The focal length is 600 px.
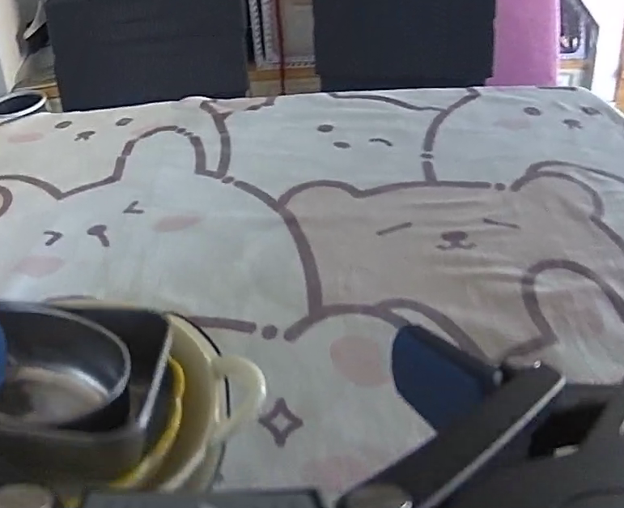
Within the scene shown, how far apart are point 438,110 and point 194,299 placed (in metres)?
0.430

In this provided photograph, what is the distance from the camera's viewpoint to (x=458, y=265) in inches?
19.73

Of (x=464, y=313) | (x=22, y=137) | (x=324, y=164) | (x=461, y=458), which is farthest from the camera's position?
(x=22, y=137)

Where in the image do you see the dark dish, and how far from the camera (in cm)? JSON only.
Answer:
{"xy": [152, 369], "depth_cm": 29.8}

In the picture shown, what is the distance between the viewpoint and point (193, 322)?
45.3 cm

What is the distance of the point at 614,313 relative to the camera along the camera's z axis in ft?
1.458

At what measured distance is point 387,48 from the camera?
119.2cm

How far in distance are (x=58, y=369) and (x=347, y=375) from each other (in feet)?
0.631

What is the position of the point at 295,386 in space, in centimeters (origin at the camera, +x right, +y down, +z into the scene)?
(-0.9, 9.0, 40.4)

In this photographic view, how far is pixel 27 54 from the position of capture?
2.329 meters

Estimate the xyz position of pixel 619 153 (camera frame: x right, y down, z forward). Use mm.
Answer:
(372, -107, 646)

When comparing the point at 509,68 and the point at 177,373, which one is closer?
the point at 177,373

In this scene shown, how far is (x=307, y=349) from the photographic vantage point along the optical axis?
432 millimetres

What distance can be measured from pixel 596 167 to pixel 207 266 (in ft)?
1.442

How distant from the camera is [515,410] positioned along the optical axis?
0.255 ft

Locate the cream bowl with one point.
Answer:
[241, 385]

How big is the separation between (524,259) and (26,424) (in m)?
0.414

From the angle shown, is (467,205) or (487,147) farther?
(487,147)

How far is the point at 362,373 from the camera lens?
1.352ft
